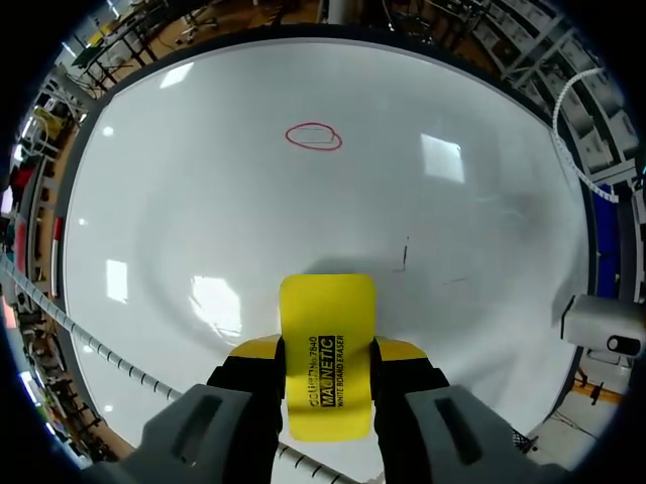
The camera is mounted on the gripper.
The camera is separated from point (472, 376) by 13.4 cm.
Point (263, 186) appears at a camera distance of 14.0 cm.
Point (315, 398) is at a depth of 8.5 cm.
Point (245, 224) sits 13.7 cm from the camera.
